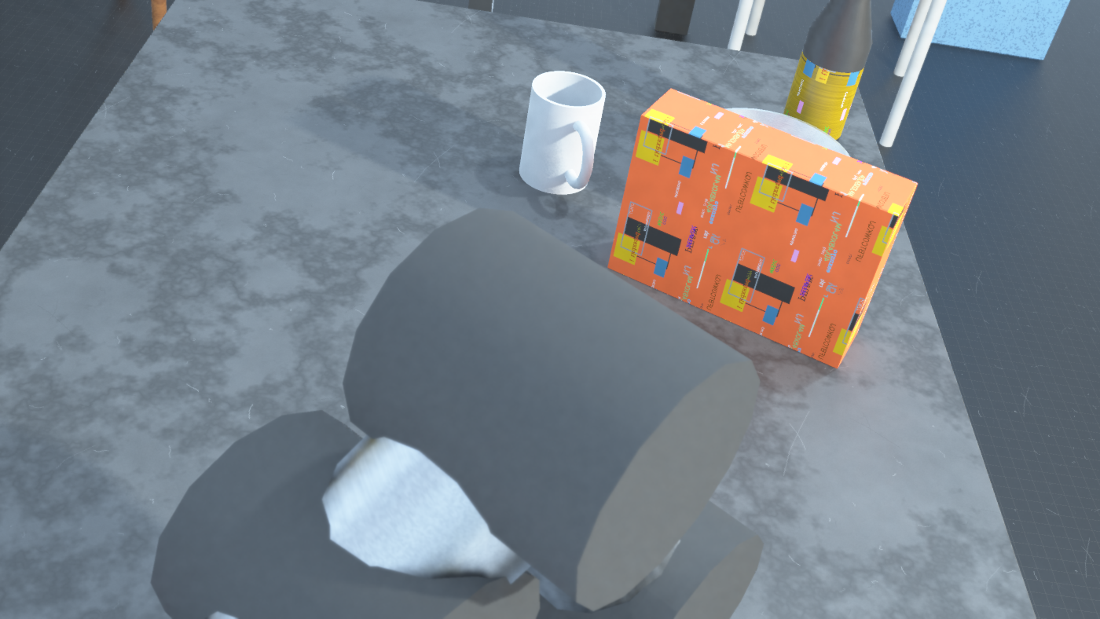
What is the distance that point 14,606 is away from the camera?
2.196 ft

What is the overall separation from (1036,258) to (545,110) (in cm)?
163.6

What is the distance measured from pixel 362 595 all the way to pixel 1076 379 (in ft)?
6.346

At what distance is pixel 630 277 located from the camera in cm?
99.6

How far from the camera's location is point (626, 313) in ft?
1.250

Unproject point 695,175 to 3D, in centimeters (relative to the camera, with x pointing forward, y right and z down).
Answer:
(91.4, 11.3, -10.4)

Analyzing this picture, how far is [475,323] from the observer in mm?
378

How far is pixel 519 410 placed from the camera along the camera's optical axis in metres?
0.365

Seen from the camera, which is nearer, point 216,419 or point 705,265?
point 216,419

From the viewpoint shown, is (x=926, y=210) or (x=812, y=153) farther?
(x=926, y=210)

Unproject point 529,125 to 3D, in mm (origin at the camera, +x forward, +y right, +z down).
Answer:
(1058, -18, -165)

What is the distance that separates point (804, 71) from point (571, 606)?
2.444 feet

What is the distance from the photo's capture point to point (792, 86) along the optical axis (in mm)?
1143

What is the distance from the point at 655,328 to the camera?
1.236 ft

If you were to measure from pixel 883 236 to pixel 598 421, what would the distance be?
22.26 inches

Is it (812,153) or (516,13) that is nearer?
(812,153)

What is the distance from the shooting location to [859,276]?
890 mm
